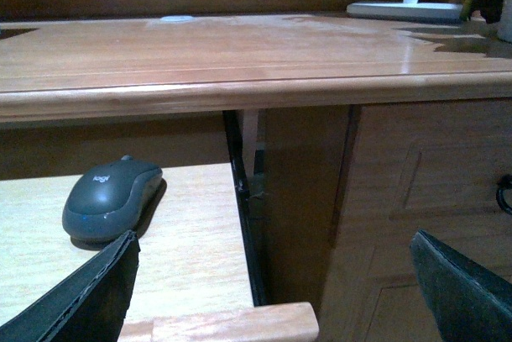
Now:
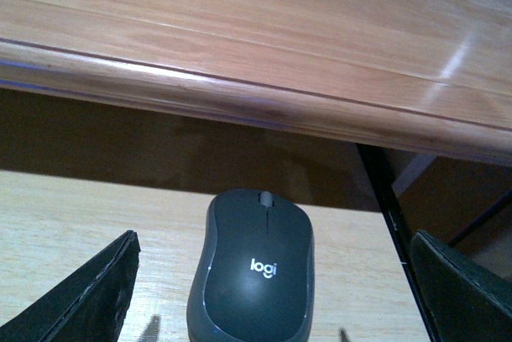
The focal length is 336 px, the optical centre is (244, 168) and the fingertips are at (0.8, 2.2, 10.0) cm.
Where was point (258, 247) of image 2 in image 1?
[102, 171]
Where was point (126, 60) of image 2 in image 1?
[25, 91]
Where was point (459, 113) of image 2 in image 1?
[233, 78]
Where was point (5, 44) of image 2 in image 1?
out of view
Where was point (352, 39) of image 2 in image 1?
[184, 61]
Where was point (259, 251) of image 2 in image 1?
[102, 173]
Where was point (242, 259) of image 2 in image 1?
[91, 177]
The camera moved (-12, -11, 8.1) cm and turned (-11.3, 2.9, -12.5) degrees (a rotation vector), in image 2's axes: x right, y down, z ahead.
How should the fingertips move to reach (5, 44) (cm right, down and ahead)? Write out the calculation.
Match in image 1: out of view, so can't triangulate
Depth: about 14.3 cm
Right of the camera: about -10.3 cm
Down from the camera: about -5.4 cm
From the fingertips = (right, down, depth) - fingertips = (-10.3, -5.4, 14.3) - (0.8, 2.2, 10.0) = (-11.1, -7.6, 4.3) cm
Is that point where the fingertips would close? no
